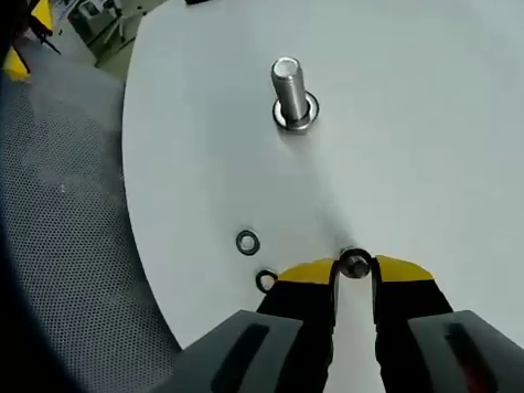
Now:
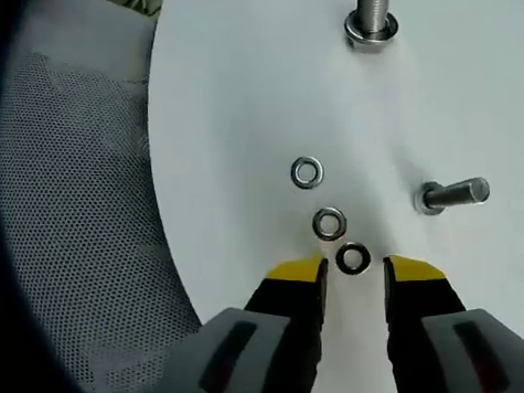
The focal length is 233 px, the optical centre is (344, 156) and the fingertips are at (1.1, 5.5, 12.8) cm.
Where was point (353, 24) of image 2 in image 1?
[280, 111]
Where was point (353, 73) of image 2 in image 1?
[282, 155]
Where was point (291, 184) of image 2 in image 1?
[237, 251]
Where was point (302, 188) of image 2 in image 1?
[246, 254]
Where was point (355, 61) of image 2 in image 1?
[284, 143]
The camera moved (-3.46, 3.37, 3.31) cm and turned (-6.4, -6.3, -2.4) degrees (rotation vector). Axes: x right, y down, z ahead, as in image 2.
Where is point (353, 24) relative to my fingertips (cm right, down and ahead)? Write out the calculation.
In image 1: (280, 111)
Lens distortion: too large to triangulate
Depth by eye ≈ 14.1 cm
Right of the camera ≈ 0.6 cm
Down from the camera ≈ -9.0 cm
From the fingertips = (right, down, depth) − fingertips = (0.6, -9.0, 14.1) − (1.1, 5.5, 12.8) = (-0.5, -14.5, 1.3) cm
Would the fingertips close on that exact spot? no
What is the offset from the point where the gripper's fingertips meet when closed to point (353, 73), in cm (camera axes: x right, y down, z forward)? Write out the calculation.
In image 1: (282, 155)
Lens distortion: too large to triangulate
Depth by eye ≈ 15.0 cm
Right of the camera ≈ 0.6 cm
Down from the camera ≈ -5.6 cm
From the fingertips = (right, down, depth) − fingertips = (0.6, -5.6, 15.0) − (1.1, 5.5, 12.8) = (-0.5, -11.1, 2.2) cm
Would the fingertips close on that exact spot? no
